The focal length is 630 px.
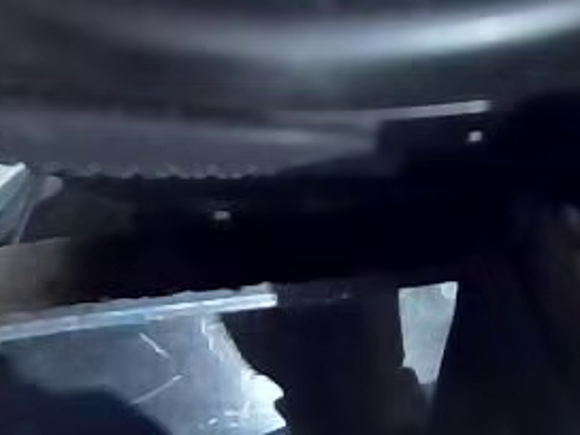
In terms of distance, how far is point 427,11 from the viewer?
0.05 m

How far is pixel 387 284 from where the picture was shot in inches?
3.42

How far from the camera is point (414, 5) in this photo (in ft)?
0.17

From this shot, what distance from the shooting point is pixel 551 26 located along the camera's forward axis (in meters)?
0.05

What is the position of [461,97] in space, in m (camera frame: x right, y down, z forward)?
(0.014, -0.009, 0.055)

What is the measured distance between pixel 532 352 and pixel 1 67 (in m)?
0.06

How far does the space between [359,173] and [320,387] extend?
0.241 ft

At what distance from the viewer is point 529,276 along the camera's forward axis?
6.5cm

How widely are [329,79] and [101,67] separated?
19mm

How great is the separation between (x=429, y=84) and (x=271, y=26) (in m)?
0.01

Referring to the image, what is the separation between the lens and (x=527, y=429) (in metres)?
0.06

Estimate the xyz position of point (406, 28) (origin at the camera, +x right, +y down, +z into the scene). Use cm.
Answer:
(0.9, -1.4, 5.1)

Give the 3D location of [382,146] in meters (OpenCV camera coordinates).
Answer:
(0.009, -0.007, 0.064)

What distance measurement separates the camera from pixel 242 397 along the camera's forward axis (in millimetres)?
144

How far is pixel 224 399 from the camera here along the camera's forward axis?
5.73 inches

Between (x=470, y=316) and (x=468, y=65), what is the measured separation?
0.04 meters

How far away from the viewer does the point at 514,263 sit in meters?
0.07
